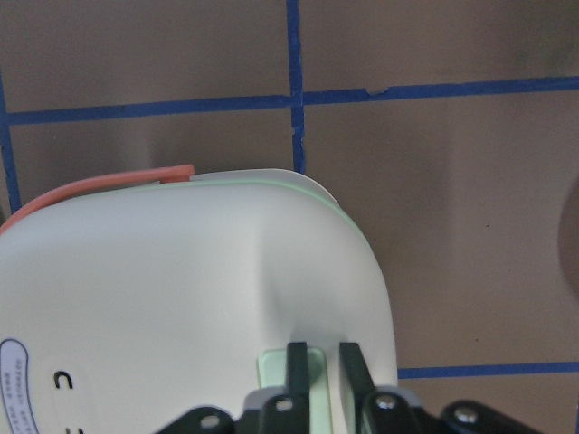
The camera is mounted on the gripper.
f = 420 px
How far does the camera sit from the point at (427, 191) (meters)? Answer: 0.341 m
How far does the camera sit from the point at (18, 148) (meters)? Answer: 0.342 m
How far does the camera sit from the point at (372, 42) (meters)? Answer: 0.320 m
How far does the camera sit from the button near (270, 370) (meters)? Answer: 0.167 m
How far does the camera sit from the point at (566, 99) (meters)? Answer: 0.325 m
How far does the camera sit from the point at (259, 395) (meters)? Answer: 0.123 m
